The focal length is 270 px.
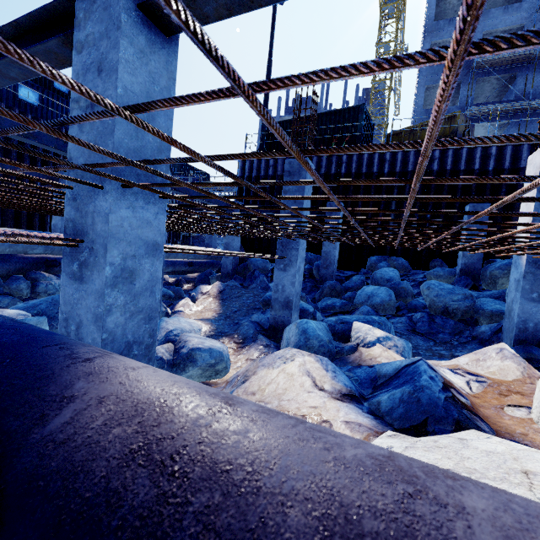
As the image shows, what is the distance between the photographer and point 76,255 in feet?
7.83

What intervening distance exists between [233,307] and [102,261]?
7.57 meters

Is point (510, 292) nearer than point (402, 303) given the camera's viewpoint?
Yes

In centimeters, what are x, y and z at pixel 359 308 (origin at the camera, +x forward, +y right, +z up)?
(851, 280, -121)

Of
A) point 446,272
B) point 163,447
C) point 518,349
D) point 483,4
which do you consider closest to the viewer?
point 483,4

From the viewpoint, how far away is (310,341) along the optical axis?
179 inches

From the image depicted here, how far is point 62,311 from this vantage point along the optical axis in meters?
2.48

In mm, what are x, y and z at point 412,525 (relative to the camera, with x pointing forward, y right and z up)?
(407, 214, -384)

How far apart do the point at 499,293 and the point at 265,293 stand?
24.4ft

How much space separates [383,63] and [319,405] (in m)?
2.68

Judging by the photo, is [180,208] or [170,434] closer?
[170,434]

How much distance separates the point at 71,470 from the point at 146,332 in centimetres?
235

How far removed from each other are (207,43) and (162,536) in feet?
2.84

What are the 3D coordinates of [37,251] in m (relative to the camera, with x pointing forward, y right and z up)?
(7.74, -6.66, 0.52)

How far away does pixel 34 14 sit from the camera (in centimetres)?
285

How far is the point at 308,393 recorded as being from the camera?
285 centimetres

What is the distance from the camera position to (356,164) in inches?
524

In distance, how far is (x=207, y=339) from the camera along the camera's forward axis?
17.1ft

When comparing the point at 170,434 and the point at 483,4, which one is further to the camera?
the point at 170,434

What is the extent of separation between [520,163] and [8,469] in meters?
15.4

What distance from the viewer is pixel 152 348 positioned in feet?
9.14

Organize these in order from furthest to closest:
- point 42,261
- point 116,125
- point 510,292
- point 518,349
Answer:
point 42,261 → point 510,292 → point 518,349 → point 116,125

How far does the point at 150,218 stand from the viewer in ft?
8.46
